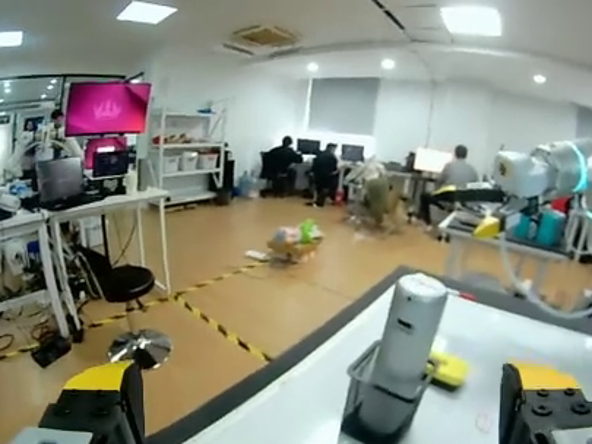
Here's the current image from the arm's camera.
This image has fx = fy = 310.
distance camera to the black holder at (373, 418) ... 10.5 in.
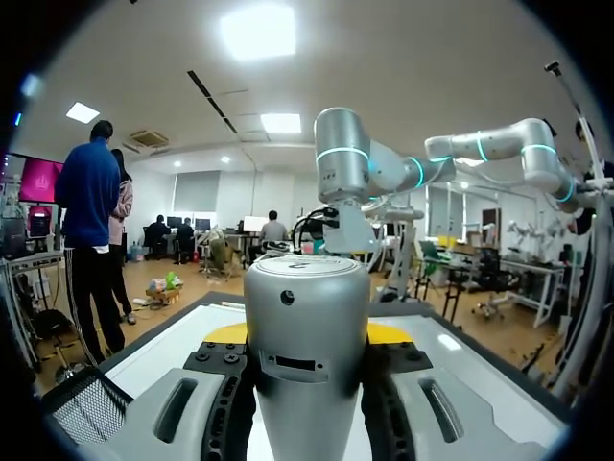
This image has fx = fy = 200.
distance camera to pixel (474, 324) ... 66.2 in.
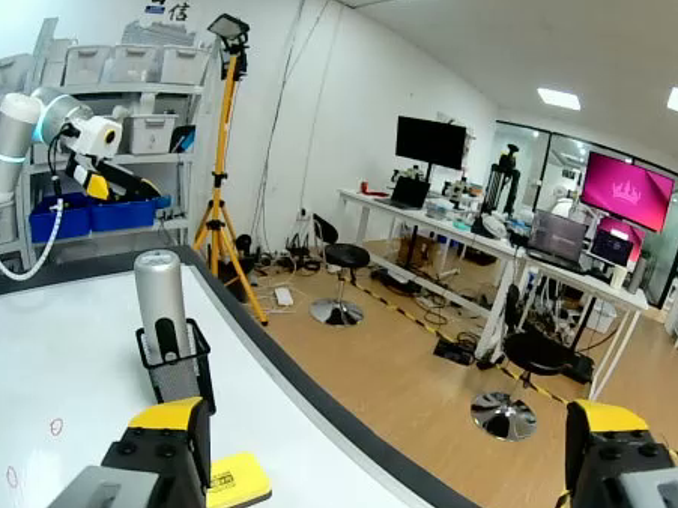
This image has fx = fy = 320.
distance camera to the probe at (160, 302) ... 10.7 in.
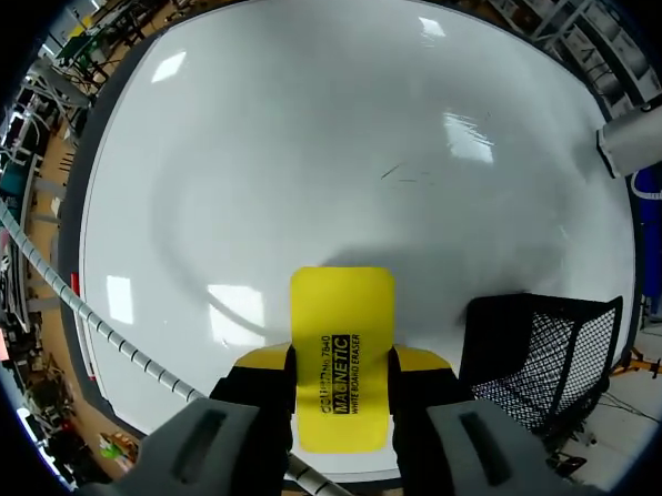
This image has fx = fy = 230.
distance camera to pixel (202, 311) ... 5.9 in.
